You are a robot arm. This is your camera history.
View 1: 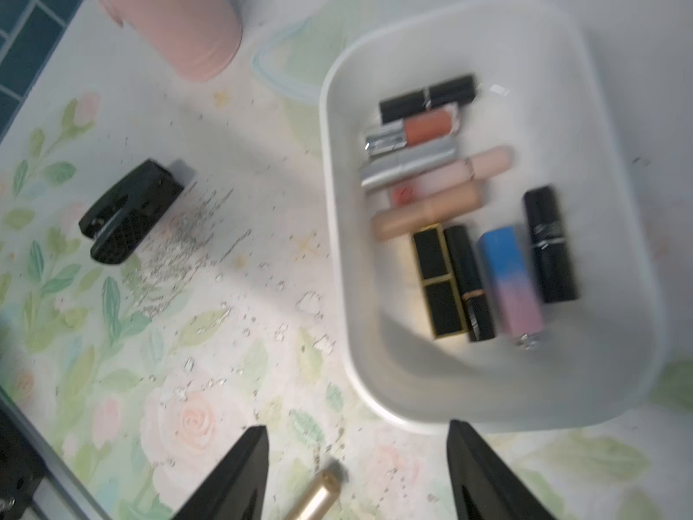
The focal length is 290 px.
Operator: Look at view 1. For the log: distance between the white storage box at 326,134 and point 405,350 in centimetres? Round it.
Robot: 16
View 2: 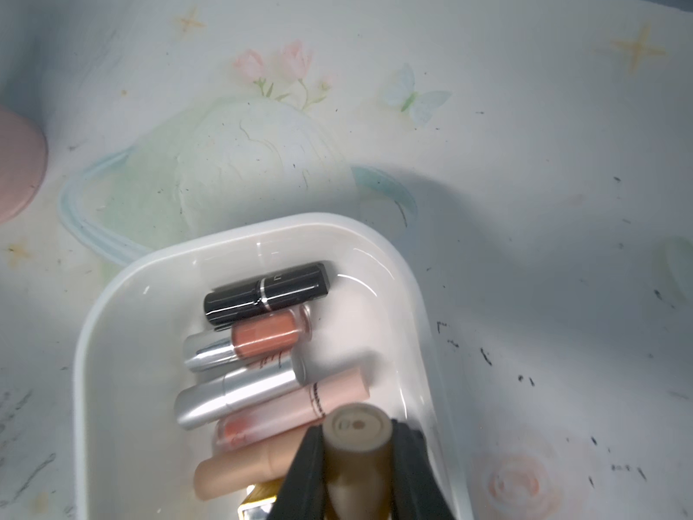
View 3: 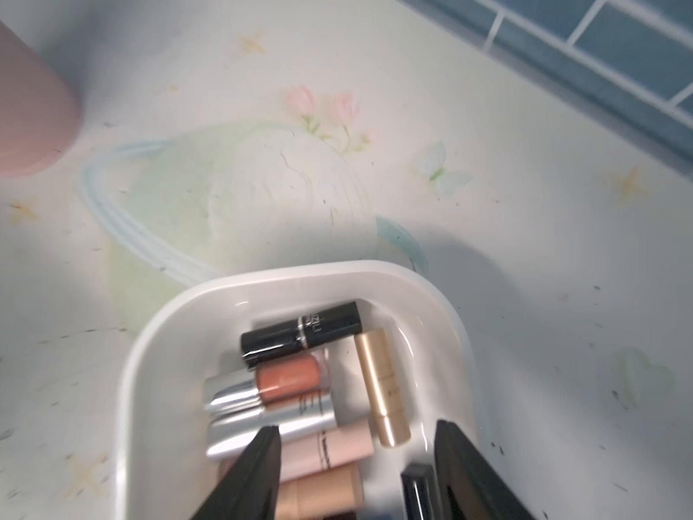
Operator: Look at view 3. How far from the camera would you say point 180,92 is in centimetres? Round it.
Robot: 26
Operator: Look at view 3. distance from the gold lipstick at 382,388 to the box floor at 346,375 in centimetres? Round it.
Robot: 3
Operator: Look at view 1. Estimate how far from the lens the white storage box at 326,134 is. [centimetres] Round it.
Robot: 20
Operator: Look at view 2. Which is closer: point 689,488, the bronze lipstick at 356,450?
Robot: bronze lipstick at 356,450
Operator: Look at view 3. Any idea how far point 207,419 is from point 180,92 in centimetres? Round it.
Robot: 25
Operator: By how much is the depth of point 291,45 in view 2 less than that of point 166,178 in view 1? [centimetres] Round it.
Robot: 6
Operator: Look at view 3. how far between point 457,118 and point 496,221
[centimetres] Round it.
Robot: 9
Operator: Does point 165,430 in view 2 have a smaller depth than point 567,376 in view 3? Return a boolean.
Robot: True
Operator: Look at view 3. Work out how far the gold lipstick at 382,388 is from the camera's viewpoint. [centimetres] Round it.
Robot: 18
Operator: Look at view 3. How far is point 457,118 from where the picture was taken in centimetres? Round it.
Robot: 26
